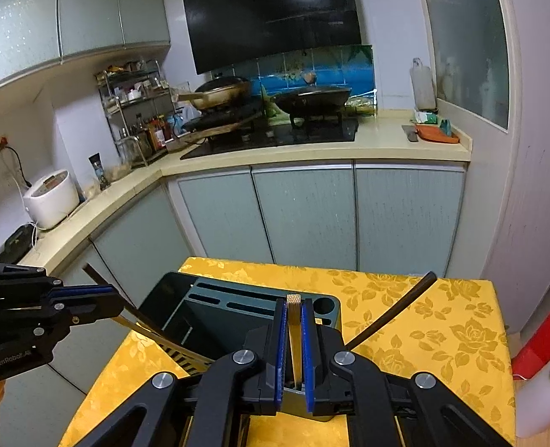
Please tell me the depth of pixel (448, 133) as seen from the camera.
69.8 centimeters

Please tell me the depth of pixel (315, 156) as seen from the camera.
82.7 centimeters

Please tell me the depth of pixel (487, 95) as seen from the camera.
45.8 centimeters

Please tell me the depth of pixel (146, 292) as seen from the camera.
98.7 centimeters

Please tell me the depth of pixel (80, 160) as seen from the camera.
99.1 centimeters

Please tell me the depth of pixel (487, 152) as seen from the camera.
49.6 centimeters

